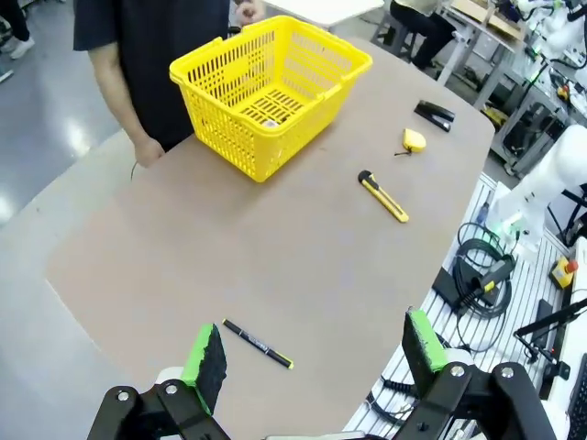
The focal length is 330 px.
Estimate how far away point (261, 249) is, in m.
0.592
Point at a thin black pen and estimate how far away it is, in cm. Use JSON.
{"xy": [257, 345], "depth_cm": 50.3}
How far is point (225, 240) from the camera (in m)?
0.590
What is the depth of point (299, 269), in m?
0.585
